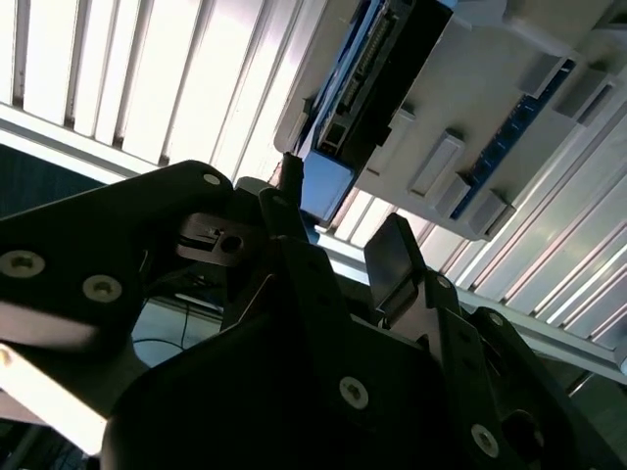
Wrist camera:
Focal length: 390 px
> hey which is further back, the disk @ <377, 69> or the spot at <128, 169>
I think the spot at <128, 169>.
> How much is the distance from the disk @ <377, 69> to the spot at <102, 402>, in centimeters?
Roughly 13.6cm in a straight line.
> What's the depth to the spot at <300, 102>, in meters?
0.297m from the camera.
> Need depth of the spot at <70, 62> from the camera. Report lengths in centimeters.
It's about 29.1cm away.
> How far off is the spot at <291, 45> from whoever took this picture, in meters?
Depth: 0.282m.
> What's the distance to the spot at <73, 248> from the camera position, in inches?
Roughly 2.8in from the viewpoint.
